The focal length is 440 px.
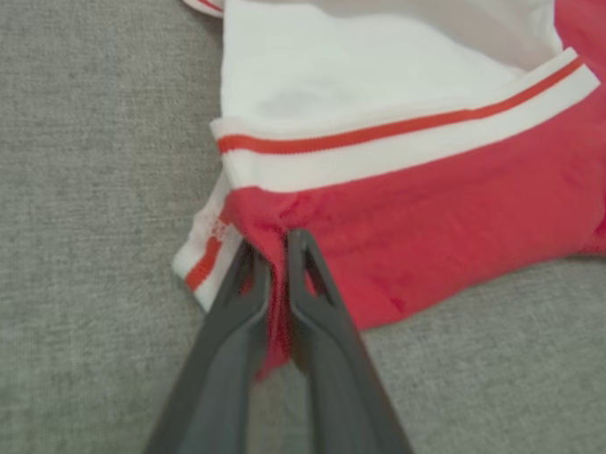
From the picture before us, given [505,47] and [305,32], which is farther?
[505,47]

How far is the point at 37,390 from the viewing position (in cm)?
7.7

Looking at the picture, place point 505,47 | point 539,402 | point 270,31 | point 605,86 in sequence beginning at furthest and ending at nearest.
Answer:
1. point 605,86
2. point 505,47
3. point 270,31
4. point 539,402

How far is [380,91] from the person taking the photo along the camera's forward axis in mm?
135

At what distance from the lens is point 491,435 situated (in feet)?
0.34

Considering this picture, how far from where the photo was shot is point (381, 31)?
0.482ft

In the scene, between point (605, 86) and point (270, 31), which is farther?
point (605, 86)

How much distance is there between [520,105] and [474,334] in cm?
8.3

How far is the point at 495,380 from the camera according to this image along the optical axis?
0.11 m

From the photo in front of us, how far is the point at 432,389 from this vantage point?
0.10 metres

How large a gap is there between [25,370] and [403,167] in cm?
10.2

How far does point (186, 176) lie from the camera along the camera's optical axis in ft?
0.36

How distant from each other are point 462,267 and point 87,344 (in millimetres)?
93

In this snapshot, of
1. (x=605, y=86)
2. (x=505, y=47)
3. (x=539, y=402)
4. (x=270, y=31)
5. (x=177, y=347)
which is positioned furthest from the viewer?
(x=605, y=86)

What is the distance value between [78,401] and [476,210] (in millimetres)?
111

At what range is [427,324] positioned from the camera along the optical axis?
11.3 centimetres

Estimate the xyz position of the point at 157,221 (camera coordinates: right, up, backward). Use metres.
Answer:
(-0.035, 0.001, -0.101)

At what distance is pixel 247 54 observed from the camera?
0.12 meters

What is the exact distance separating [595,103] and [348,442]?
17.2cm

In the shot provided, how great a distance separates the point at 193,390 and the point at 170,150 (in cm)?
7.0

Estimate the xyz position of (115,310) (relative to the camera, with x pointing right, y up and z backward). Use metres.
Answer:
(-0.039, -0.018, -0.088)

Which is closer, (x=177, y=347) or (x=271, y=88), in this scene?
(x=177, y=347)

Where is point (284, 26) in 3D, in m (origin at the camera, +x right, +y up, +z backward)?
(-0.006, 0.063, -0.135)
